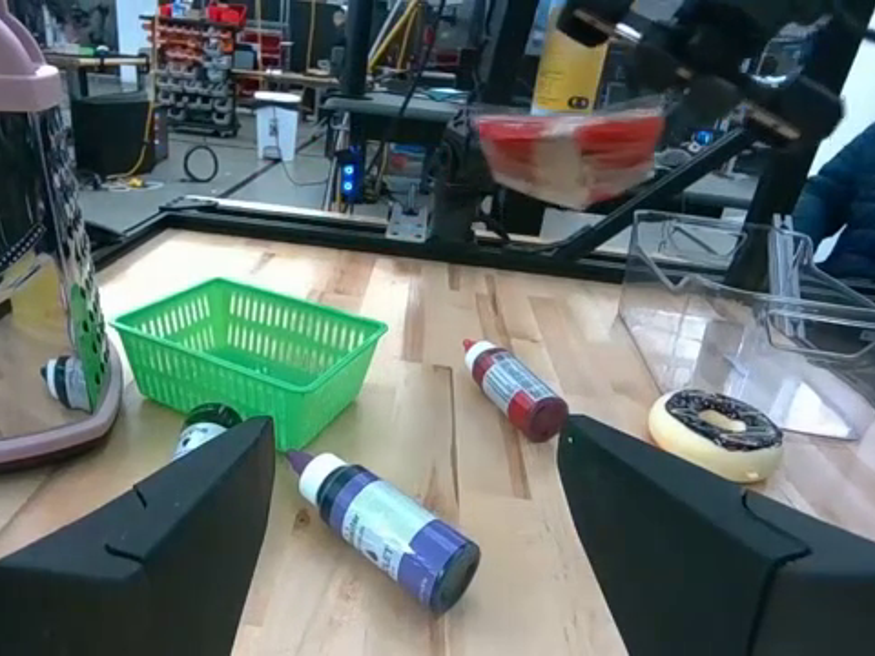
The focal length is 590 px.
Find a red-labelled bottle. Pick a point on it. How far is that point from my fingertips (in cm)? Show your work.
Where the fingertips would meet: pixel (422, 437), depth ≈ 11.0 cm
Red-labelled bottle: pixel (527, 399), depth ≈ 38.9 cm
Forward = object depth − fingertip depth = 38.9 − 11.0 = 27.9 cm
Right of the fingertips ≈ 9.5 cm
Down from the fingertips ≈ 2.4 cm
Total distance = √(forward² + right² + down²) = √(27.9² + 9.5² + 2.4²) = 29.6 cm
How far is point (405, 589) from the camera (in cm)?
26.5
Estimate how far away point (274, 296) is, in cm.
44.1
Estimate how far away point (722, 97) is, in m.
0.37
